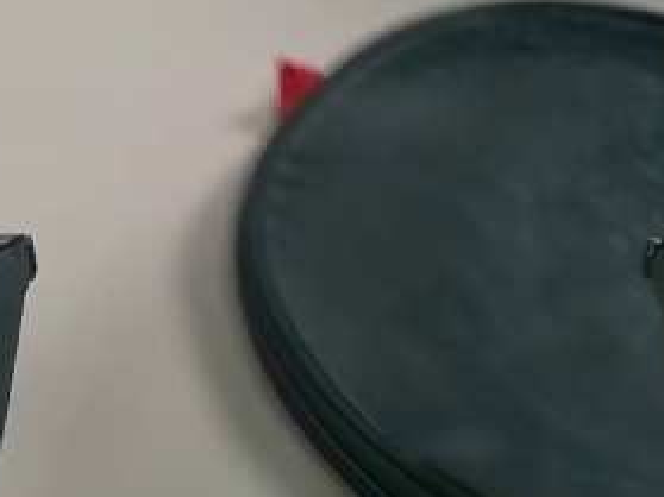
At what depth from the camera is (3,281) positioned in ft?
0.299

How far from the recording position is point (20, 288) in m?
0.097

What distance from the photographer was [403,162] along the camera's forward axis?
0.775ft

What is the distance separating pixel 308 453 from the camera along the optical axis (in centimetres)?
19.7

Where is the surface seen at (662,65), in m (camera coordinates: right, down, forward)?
(0.093, -0.052, 0.268)

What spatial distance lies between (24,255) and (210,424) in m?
0.108

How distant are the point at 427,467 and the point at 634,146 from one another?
11.2 cm

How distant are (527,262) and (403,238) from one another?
2.8 cm

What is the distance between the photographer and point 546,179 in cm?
23.4

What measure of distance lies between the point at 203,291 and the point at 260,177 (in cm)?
3.1

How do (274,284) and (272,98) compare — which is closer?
(274,284)

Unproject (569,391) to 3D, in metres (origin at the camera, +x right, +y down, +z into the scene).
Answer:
(0.046, 0.028, 0.190)

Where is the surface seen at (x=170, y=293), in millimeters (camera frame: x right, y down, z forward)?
(-40, 11, 229)

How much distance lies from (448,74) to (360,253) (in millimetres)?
73

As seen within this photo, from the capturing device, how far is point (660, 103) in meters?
0.256

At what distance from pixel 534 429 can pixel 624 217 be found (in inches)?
2.62

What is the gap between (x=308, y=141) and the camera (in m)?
0.239

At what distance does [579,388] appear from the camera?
191mm

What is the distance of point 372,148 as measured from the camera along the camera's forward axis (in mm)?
239
